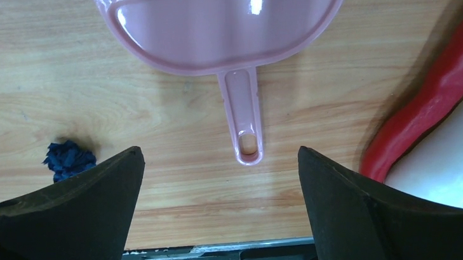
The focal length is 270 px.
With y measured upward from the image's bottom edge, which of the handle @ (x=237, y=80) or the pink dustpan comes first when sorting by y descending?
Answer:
the pink dustpan
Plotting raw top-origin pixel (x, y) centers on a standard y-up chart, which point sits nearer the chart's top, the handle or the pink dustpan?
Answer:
the handle
